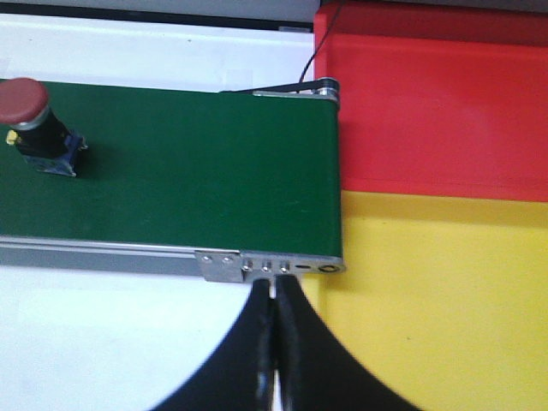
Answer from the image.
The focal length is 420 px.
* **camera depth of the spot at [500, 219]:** 39.3 cm.
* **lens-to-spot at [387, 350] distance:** 34.3 cm.
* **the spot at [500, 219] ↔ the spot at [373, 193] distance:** 12.3 cm.
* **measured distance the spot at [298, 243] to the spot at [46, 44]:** 39.6 cm.
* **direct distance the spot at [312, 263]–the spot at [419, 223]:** 14.1 cm.
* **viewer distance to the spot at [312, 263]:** 31.1 cm.
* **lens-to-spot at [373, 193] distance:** 37.8 cm.
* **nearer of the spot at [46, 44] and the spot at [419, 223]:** The spot at [419, 223].
